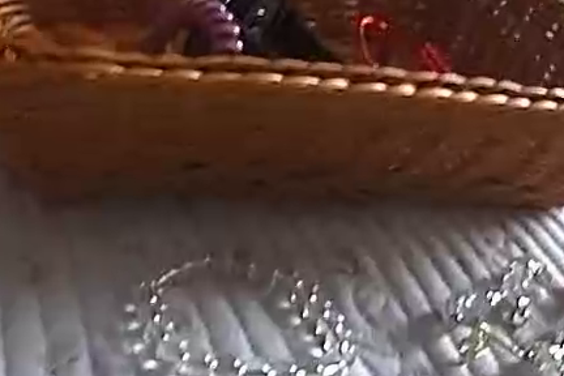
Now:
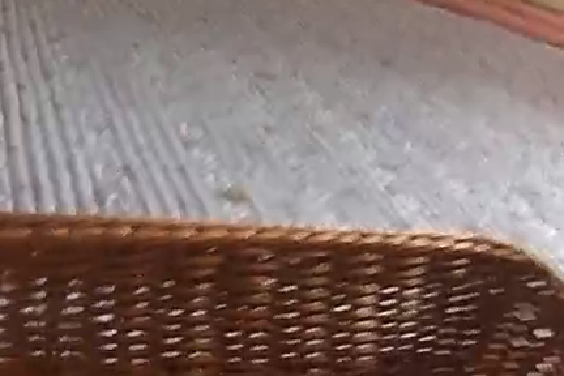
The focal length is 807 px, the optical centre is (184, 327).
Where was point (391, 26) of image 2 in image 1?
out of view
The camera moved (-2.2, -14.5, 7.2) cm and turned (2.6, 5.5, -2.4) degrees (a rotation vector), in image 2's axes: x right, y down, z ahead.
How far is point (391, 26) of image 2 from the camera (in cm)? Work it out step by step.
Same point in image 1: out of view, so can't triangulate
Estimated depth: about 91.5 cm
